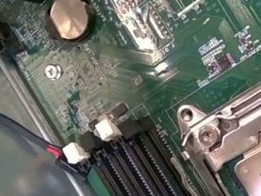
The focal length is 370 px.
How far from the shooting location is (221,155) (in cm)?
15.2

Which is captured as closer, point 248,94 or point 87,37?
point 248,94

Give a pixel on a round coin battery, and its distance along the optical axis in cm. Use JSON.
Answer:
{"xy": [69, 17], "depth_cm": 17.9}

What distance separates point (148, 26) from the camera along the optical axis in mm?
169

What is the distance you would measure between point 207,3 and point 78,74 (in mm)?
70

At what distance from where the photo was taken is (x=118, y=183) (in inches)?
7.03

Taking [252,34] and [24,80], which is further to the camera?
[24,80]

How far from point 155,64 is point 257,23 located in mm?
48

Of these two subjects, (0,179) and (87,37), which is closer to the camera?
(0,179)

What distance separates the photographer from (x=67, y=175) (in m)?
0.184

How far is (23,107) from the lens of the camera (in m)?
0.190

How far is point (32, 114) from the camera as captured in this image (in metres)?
0.191

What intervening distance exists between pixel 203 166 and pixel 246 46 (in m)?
0.054

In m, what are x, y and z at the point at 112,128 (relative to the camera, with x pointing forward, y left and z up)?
(0.160, 0.007, -0.013)

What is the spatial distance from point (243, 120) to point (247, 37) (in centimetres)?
3.4

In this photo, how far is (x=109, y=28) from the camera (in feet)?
0.579

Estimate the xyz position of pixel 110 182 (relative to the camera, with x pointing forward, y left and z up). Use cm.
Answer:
(17.9, 0.9, -4.0)

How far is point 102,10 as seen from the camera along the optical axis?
17.7 cm
